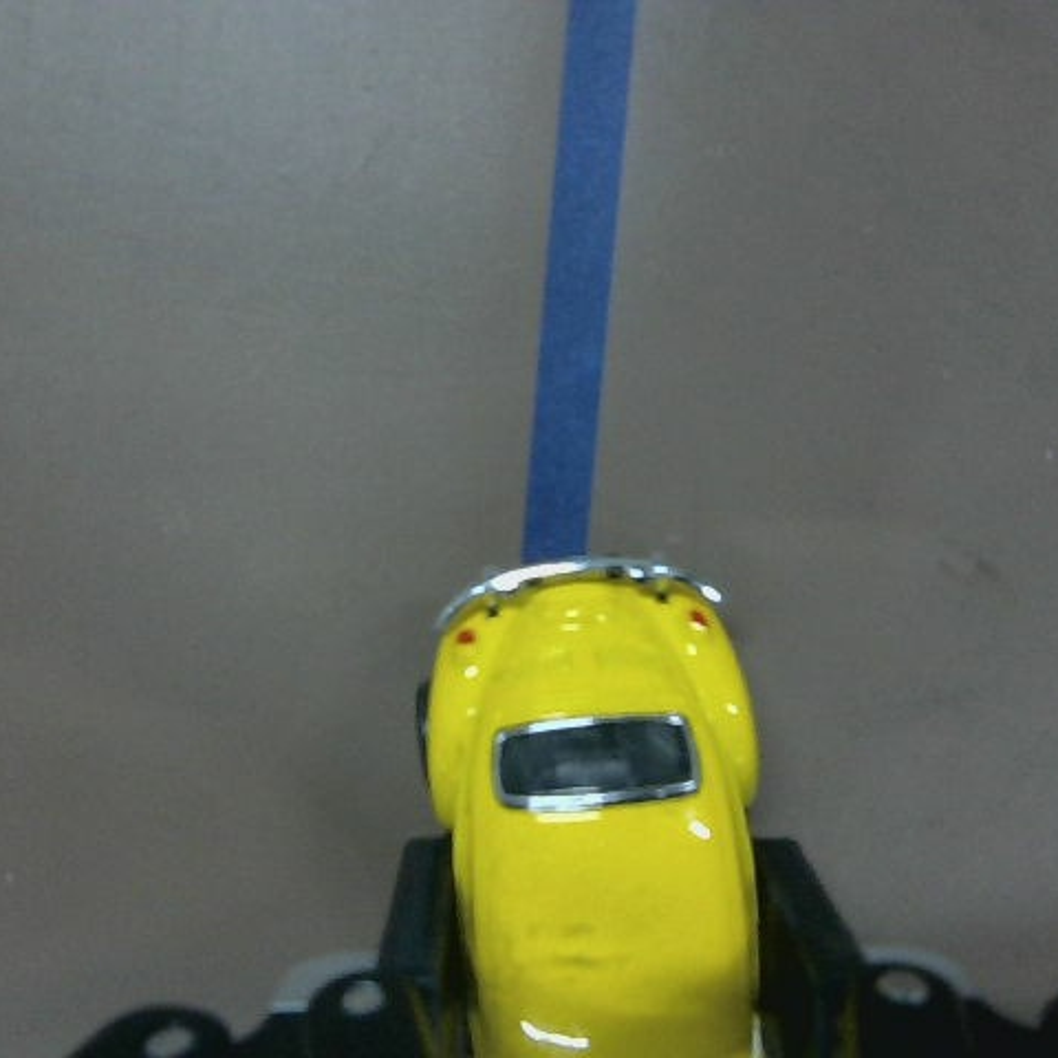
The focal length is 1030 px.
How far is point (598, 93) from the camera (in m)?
0.158
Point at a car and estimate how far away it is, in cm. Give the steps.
Location: (587, 721)
Edges: (433, 807), (746, 807)
Apparent size = 746 - 433 = 313 px
Actual size ≈ 4.4 cm
Depth = focal length * actual size / apparent size = 1030 * 4.4 / 313 = 14.5 cm
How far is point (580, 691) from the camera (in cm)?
13.7
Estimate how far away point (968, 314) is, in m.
0.160
